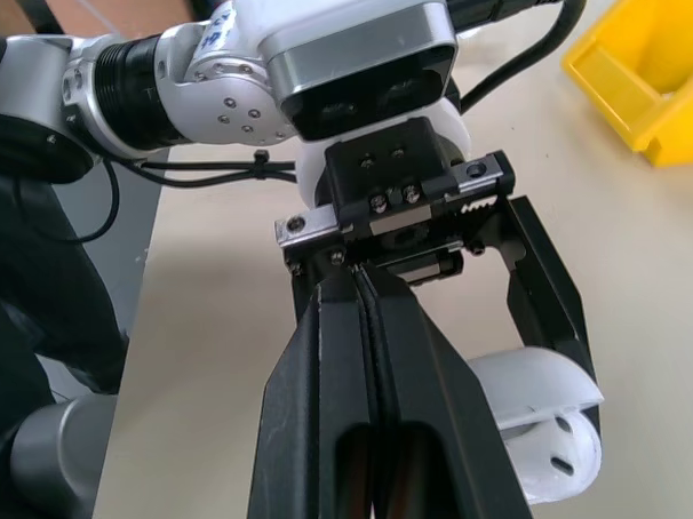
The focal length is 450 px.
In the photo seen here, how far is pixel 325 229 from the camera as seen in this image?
130 millimetres

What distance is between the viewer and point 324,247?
0.437 feet

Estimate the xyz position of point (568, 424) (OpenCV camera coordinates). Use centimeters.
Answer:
(4.5, 3.3, 9.2)

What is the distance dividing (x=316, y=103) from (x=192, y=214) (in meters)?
0.248

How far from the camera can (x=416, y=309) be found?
7.4 centimetres

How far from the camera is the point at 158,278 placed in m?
0.290

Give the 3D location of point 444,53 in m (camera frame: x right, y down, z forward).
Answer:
(0.020, -0.043, 0.095)

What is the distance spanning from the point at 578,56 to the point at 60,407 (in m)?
0.460

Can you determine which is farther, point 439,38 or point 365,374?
point 439,38

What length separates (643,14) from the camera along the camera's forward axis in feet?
1.062

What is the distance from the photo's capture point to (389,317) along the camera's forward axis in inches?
2.82

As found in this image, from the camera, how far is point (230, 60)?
193mm

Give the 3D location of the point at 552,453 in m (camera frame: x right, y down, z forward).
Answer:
(0.042, 0.040, 0.094)

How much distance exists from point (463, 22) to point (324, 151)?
0.163 feet

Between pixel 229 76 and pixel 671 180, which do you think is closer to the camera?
pixel 229 76

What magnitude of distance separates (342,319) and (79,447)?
32.0cm

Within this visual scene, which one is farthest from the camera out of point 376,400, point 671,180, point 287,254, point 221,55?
point 671,180

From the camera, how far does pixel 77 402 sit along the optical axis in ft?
1.039

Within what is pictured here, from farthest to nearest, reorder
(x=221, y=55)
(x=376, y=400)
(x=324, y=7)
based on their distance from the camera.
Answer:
(x=221, y=55) > (x=324, y=7) > (x=376, y=400)

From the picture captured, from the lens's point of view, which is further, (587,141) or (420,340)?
(587,141)

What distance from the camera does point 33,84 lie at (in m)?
0.227

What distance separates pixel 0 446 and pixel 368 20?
0.360 m

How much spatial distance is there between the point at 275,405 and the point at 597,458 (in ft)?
0.231
